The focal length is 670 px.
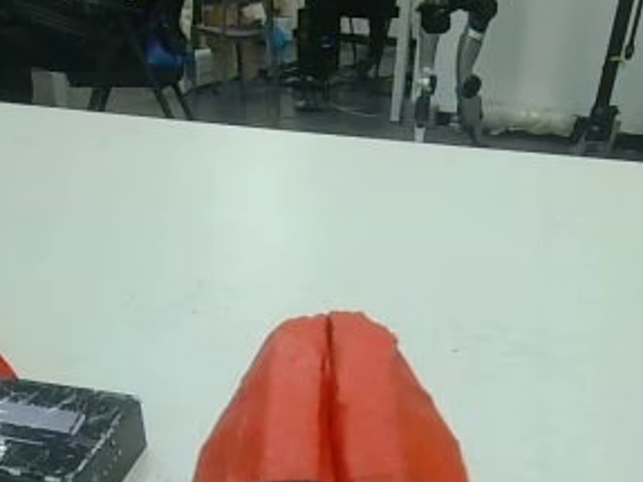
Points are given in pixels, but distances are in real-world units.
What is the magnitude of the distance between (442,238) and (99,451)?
0.307 metres

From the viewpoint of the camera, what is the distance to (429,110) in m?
3.462

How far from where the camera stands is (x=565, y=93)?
341.6 cm

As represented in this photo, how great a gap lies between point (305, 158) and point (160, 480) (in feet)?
1.417

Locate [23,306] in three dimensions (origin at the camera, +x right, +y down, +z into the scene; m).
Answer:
(-0.168, 0.036, 0.377)

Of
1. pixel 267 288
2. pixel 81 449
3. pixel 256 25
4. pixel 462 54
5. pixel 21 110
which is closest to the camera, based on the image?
pixel 81 449

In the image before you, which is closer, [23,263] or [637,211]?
[23,263]

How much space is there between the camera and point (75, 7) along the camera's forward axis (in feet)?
9.173

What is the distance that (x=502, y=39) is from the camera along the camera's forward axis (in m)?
3.446

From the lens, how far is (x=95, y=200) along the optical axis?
53.6 cm

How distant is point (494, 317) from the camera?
1.239 feet

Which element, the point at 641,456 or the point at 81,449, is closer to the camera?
the point at 81,449

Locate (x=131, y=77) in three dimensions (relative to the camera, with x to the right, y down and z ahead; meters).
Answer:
(-0.768, -0.638, 2.909)

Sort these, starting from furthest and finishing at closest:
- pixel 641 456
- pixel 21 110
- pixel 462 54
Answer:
pixel 462 54 > pixel 21 110 > pixel 641 456

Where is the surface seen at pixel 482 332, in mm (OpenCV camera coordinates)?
(87, 49, 361)

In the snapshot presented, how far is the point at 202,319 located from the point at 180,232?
128 mm

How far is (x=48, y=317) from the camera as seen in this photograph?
1.202ft

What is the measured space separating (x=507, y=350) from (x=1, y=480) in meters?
0.245

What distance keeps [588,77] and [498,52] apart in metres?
0.434

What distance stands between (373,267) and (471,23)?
305.5 centimetres

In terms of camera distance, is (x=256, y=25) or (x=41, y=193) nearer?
(x=41, y=193)

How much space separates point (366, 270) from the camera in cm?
43.0

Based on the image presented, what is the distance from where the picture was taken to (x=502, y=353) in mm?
343
